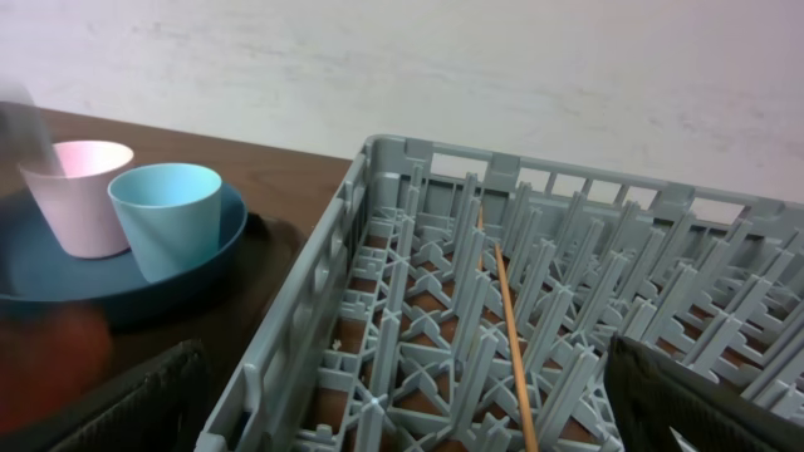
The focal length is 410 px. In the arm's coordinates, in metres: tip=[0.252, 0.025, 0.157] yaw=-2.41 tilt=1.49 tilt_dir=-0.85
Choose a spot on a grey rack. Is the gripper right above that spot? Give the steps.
Grey rack: at (381, 337)
Where the gripper would land: below the image
Offset right in the image: about -0.001 m
Offset up in the image: about 0.103 m
Image right, in the arm's axes = (cos(yaw), sin(yaw)) = (cos(-2.41), sin(-2.41)) = (-0.744, -0.668)
Image up, in the arm's axes = (-sin(yaw), cos(yaw)) = (0.668, -0.744)
Move = offset right * image right + offset up * image up = -0.001 * (-0.744, -0.668) + 0.103 * (0.668, -0.744) = (0.070, -0.076) m
Target = tip + move = (0.252, 0.025) + (0.070, -0.076) = (0.322, -0.051) m
Distance to move = sqrt(0.070^2 + (-0.076)^2) = 0.103 m
Lined up (within 0.02 m)? 0.103 >= 0.02, so no
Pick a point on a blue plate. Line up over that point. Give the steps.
Blue plate: at (48, 278)
Where the gripper would land: below the image
Offset right in the image: about -0.266 m
Offset up in the image: about 0.192 m
Image right, in the arm's axes = (cos(yaw), sin(yaw)) = (cos(-2.41), sin(-2.41)) = (-0.744, -0.668)
Image up, in the arm's axes = (-sin(yaw), cos(yaw)) = (0.668, -0.744)
Move = offset right * image right + offset up * image up = -0.266 * (-0.744, -0.668) + 0.192 * (0.668, -0.744) = (0.326, 0.035) m
Target = tip + move = (0.252, 0.025) + (0.326, 0.035) = (0.578, 0.060) m
Distance to move = sqrt(0.326^2 + 0.035^2) = 0.328 m
Lined up before moving (within 0.02 m)? 0.328 >= 0.02, so no
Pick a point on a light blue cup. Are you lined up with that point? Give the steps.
Light blue cup: at (166, 193)
Where the gripper would land: below the image
Offset right in the image: about -0.186 m
Offset up in the image: about 0.239 m
Image right, in the arm's axes = (cos(yaw), sin(yaw)) = (cos(-2.41), sin(-2.41)) = (-0.744, -0.668)
Image up, in the arm's axes = (-sin(yaw), cos(yaw)) = (0.668, -0.744)
Move = offset right * image right + offset up * image up = -0.186 * (-0.744, -0.668) + 0.239 * (0.668, -0.744) = (0.298, -0.054) m
Target = tip + move = (0.252, 0.025) + (0.298, -0.054) = (0.550, -0.029) m
Distance to move = sqrt(0.298^2 + (-0.054)^2) = 0.303 m
Lined up (within 0.02 m)? 0.303 >= 0.02, so no
